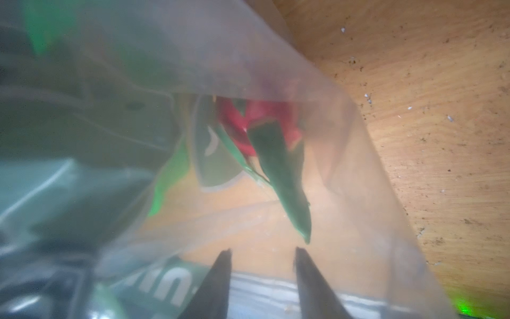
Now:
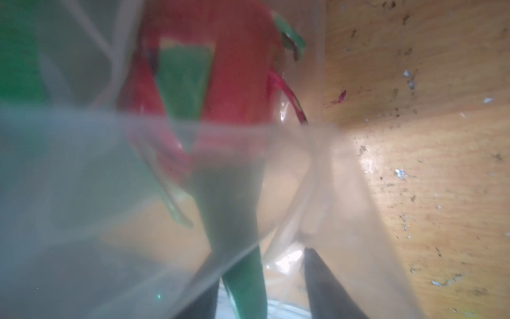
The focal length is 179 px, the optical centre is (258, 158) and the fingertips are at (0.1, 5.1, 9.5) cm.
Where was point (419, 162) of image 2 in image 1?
[381, 147]
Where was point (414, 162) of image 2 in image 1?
[379, 146]
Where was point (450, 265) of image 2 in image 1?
[415, 221]
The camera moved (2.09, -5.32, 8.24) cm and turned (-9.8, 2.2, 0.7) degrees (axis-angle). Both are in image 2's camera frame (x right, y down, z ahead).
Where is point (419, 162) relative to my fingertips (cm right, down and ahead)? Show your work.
In image 1: (381, 147)
Lens distortion: small
With the camera's turn undone = (381, 147) rotated by (9.8, -2.2, -0.7) degrees = (374, 115)
Shift in y = 115 - 162 = -47 px
Pixels from centre = 115 - 158 = -43 px
Depth = (focal length * move down - pixels from centre * move ahead) / shift = (179 * (-5.32) - (-43) * 8.24) / (-47) = (-952.28 - (-354.32)) / (-47) = -597.96 / (-47) = 12.7 cm
Right of the camera = (x - centre x) * depth / focal length = (419 - 258) * 12.7 / 179 = 11.4 cm
Down from the camera = (y - centre y) * depth / focal length = (162 - 158) * 12.7 / 179 = 0.3 cm
Offset = (right, down, depth) - fingertips = (11.4, 0.3, 12.7) - (0.1, 5.1, 9.5) = (11.3, -4.8, 3.2) cm
Would the fingertips close on that exact spot? no
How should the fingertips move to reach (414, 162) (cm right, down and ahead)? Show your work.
In image 1: (379, 146)
Lens distortion: small
With the camera's turn undone = (379, 146) rotated by (9.8, -2.2, -0.7) degrees = (372, 114)
Shift in y = 114 - 162 = -48 px
Pixels from centre = 114 - 158 = -44 px
Depth = (focal length * move down - pixels from centre * move ahead) / shift = (179 * (-5.32) - (-44) * 8.24) / (-48) = (-952.28 - (-362.56)) / (-48) = -589.72 / (-48) = 12.3 cm
Right of the camera = (x - centre x) * depth / focal length = (414 - 258) * 12.3 / 179 = 10.7 cm
Down from the camera = (y - centre y) * depth / focal length = (162 - 158) * 12.3 / 179 = 0.3 cm
Offset = (right, down, depth) - fingertips = (10.7, 0.3, 12.3) - (0.1, 5.1, 9.5) = (10.6, -4.8, 2.8) cm
Would the fingertips close on that exact spot? no
